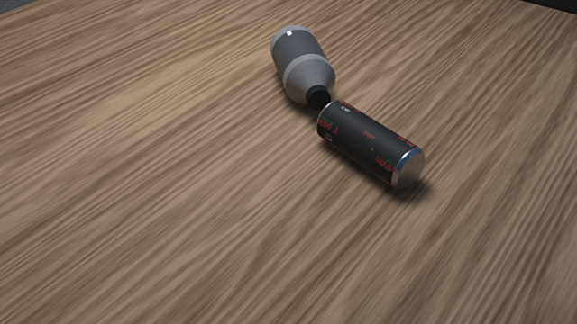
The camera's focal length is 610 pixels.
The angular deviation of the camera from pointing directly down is 52 degrees.
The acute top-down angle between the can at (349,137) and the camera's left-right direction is 51 degrees.
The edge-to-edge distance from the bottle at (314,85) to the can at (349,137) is 1 inch.
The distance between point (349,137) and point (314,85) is 4 inches.
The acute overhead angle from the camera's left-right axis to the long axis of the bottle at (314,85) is 77 degrees.
